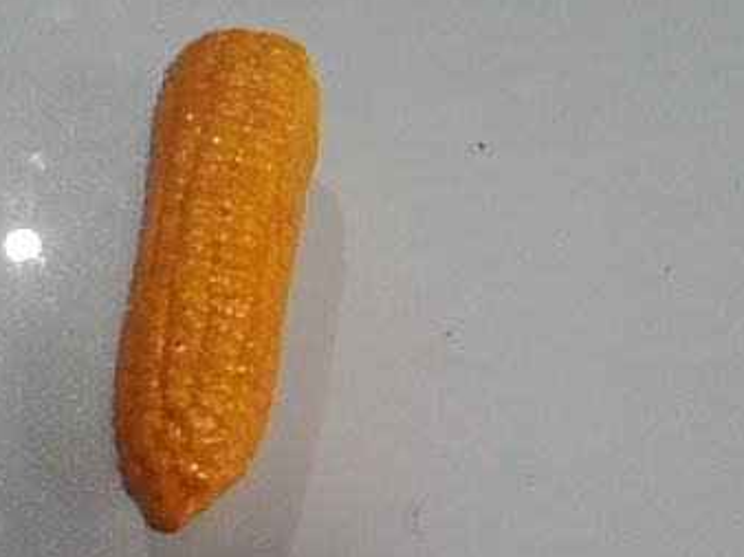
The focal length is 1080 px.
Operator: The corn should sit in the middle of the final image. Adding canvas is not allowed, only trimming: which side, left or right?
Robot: right
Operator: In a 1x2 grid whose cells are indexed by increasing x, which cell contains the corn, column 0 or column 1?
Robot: column 0
